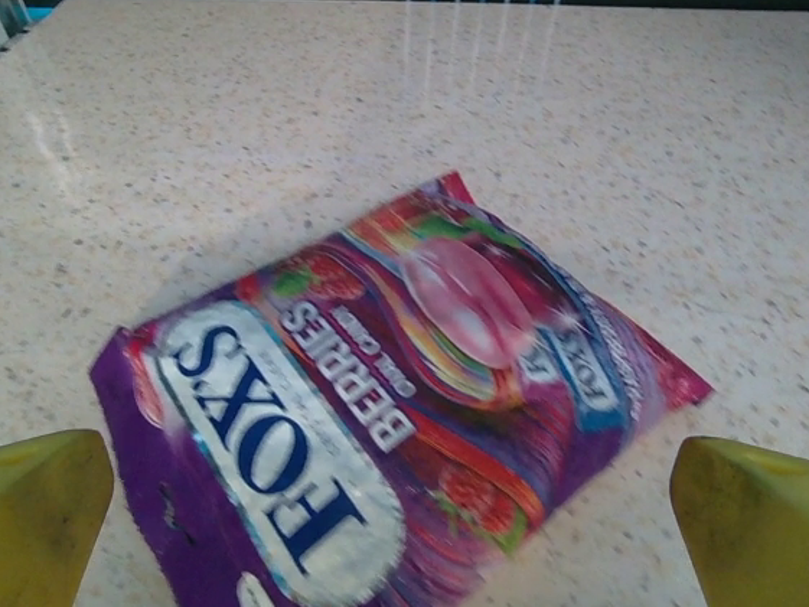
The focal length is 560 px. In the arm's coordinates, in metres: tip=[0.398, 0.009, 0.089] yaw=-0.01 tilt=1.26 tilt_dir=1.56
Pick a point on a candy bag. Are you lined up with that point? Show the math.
Candy bag: pixel (395, 377)
Spot straight below the gripper: (383, 569)
Offset right in the picture ≈ 0.003 m
Offset up in the picture ≈ 0.047 m
Picture right, in the arm's axes = (cos(yaw), sin(yaw)) = (cos(-0.01), sin(-0.01)) = (1.000, -0.010)
Picture up, in the arm's axes = (-sin(yaw), cos(yaw)) = (0.010, 1.000)
Move = offset right · picture right + offset up · picture up = 0.003 · (1.000, -0.010) + 0.047 · (0.010, 1.000) = (0.003, 0.047) m
New position = tip + move = (0.398, 0.009) + (0.003, 0.047) = (0.401, 0.056) m
Length of the move = √(0.003² + 0.047²) = 0.047 m
Lined up (within 0.02 m)? 0.047 ≥ 0.02, so no
